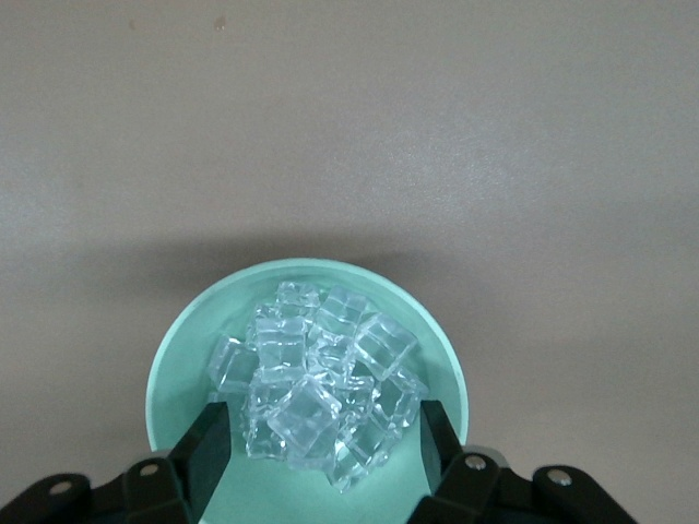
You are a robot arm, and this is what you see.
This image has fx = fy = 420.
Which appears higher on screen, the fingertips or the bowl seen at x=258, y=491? the fingertips
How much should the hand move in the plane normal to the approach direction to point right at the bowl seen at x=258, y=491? 0.034 m to the left, 0.055 m down
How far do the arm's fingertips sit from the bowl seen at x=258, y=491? 0.074 m
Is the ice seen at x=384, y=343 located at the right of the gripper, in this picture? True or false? true
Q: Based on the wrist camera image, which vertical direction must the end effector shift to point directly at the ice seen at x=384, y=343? up
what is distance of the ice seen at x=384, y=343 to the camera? 0.198 m
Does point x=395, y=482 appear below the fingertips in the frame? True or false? true
